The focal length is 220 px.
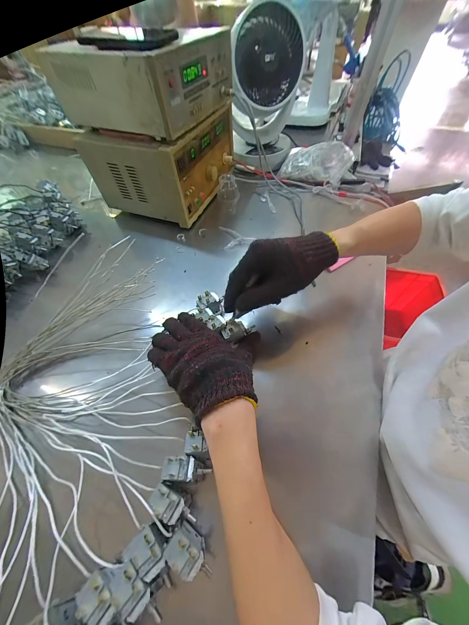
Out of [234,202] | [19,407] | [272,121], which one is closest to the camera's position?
[19,407]

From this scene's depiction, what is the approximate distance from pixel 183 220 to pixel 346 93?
110.6cm

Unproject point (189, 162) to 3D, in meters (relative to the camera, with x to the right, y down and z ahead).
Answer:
(-0.099, -0.330, 0.489)

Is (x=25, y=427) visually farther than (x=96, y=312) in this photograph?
No

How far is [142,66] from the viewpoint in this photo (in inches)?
12.77

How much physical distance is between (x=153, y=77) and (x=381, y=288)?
53.2 centimetres

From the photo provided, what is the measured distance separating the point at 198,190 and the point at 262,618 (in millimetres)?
664

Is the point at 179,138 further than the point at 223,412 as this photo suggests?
Yes

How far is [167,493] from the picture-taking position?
242 mm

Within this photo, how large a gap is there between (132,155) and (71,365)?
1.361 ft

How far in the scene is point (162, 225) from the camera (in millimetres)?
574

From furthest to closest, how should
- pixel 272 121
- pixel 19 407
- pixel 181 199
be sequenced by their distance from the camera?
pixel 272 121, pixel 181 199, pixel 19 407

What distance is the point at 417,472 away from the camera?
0.23m

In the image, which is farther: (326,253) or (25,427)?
(25,427)

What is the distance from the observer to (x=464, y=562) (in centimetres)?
17.2

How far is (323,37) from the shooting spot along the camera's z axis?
2.539 feet

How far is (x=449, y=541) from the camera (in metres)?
0.19

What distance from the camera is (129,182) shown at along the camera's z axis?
506 millimetres

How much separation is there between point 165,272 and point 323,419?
20.64 inches

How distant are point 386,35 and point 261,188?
0.42m

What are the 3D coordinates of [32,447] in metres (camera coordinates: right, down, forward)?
(-0.271, 0.180, 0.298)

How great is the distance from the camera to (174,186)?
0.46 meters

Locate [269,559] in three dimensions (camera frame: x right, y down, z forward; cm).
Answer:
(2.9, 20.7, 18.6)
